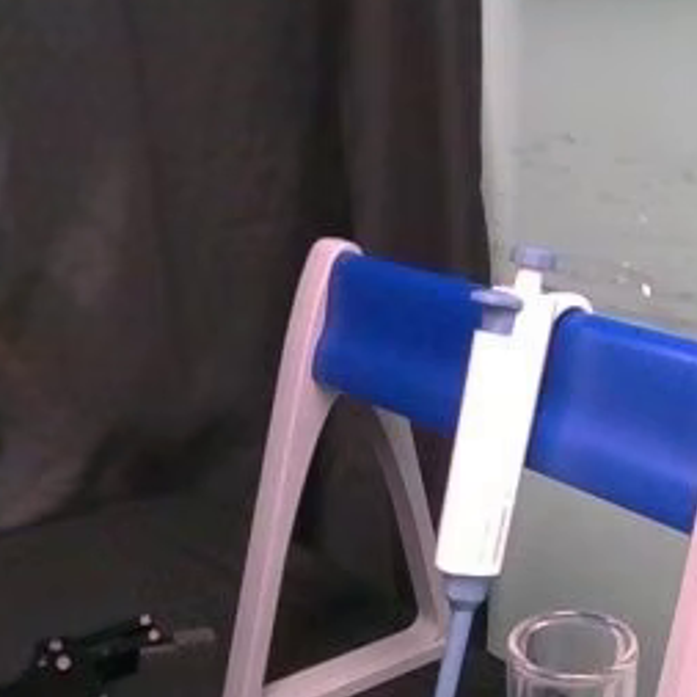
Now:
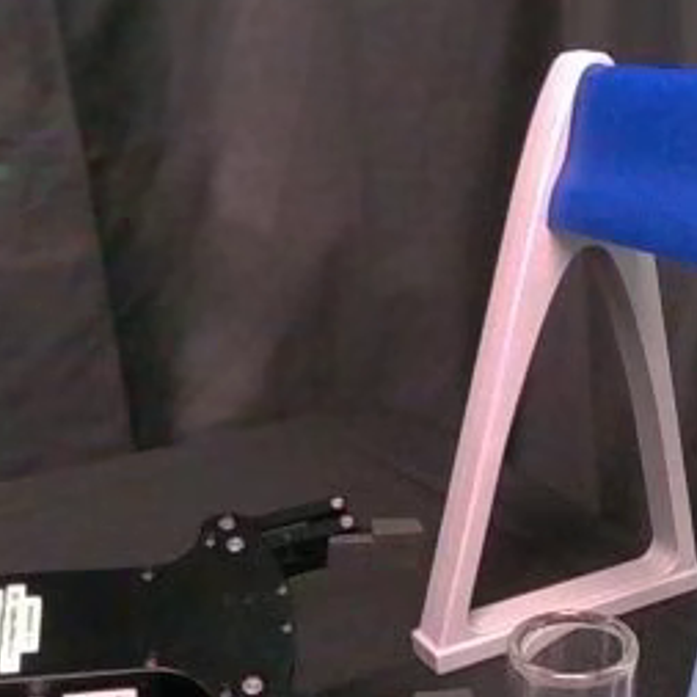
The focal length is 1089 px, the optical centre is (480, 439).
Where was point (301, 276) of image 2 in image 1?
[108, 382]
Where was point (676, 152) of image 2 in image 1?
[406, 334]
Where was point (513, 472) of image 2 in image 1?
[309, 553]
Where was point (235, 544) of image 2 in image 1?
[63, 662]
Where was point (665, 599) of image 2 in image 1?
[426, 664]
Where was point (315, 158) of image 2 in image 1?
[117, 279]
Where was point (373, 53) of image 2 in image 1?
[167, 186]
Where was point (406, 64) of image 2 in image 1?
[198, 194]
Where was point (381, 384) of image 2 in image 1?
[186, 472]
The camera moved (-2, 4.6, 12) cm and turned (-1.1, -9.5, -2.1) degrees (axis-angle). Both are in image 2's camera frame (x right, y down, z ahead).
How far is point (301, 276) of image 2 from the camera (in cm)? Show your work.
Same point in image 1: (108, 382)
Lens distortion: small
With the camera's turn undone = (108, 382) rotated by (1.1, 9.5, 2.1) degrees = (303, 354)
Disparity in y = 354 - 276 = 78 px
Pixels from centre = 354 - 439 = -85 px
Depth = (focal length * move down - pixels from centre * move ahead) / disparity = (1089 * 4.6 - (-85) * 12) / 78 = (5009.4 - (-1020)) / 78 = 6029.4 / 78 = 77.3 cm
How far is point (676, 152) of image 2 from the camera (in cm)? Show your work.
Same point in image 1: (406, 334)
Lens distortion: small
With the camera's turn undone = (406, 334) rotated by (1.1, 9.5, 2.1) degrees = (591, 313)
Disparity in y = 313 - 152 = 161 px
Pixels from centre = 313 - 439 = -126 px
Depth = (focal length * move down - pixels from centre * move ahead) / disparity = (1089 * 4.6 - (-126) * 12) / 161 = (5009.4 - (-1512)) / 161 = 6521.4 / 161 = 40.5 cm
